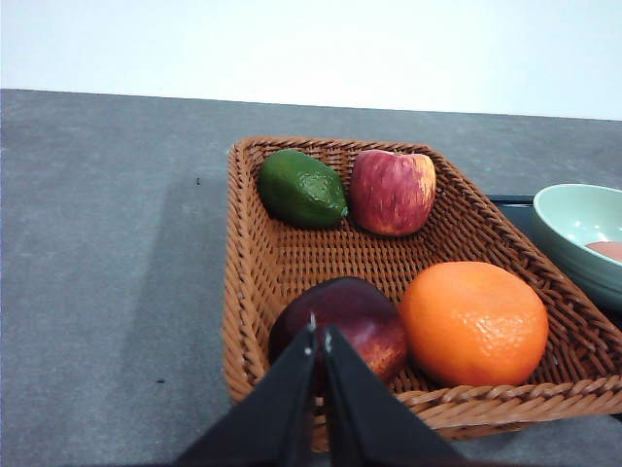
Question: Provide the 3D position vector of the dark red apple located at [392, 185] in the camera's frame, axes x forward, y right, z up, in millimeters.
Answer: (337, 52, 36)

